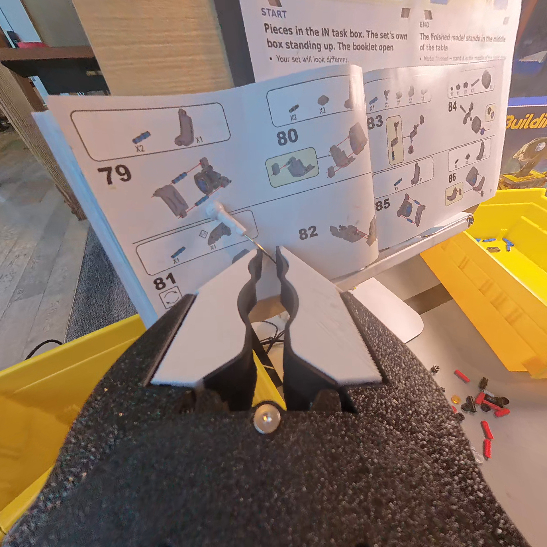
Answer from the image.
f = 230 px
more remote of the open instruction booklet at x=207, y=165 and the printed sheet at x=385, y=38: The printed sheet
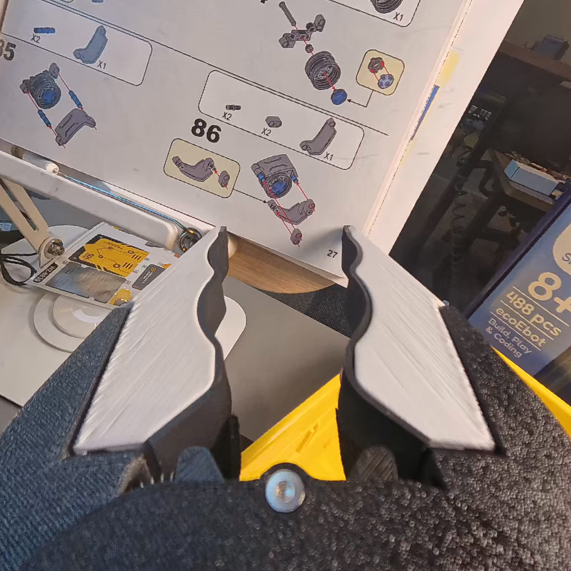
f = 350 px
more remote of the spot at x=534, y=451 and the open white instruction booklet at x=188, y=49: The open white instruction booklet at x=188, y=49
